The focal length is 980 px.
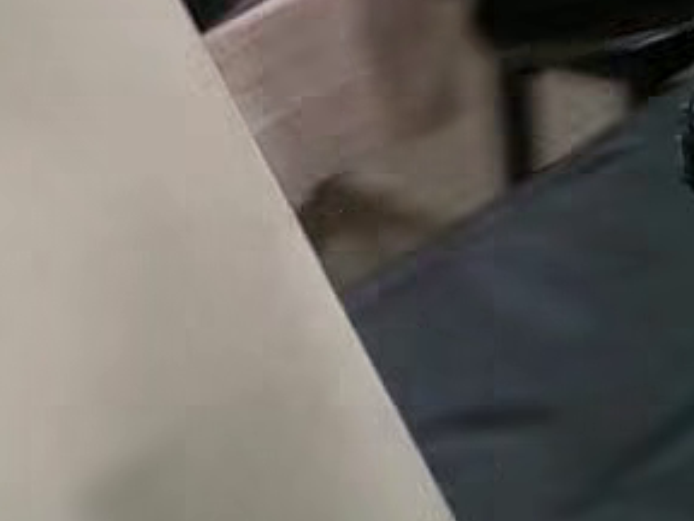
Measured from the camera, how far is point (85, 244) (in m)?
0.068

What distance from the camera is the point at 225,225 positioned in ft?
0.222

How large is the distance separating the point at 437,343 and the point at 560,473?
83 mm

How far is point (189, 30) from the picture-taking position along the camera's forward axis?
0.067 meters

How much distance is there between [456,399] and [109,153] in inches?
12.15

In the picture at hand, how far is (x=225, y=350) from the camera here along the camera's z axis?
0.232ft

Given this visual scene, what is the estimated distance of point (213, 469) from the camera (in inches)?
2.85

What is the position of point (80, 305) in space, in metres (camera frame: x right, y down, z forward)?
(-0.019, 0.003, 0.069)

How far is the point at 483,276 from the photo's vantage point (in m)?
0.439

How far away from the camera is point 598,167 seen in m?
0.525

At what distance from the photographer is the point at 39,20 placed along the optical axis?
6.5 centimetres

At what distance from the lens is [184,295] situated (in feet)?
0.226

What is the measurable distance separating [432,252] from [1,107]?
0.398 meters

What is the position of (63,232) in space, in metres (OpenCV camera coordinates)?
(-0.020, -0.002, 0.068)

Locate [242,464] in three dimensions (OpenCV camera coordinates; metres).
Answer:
(-0.008, 0.015, 0.073)
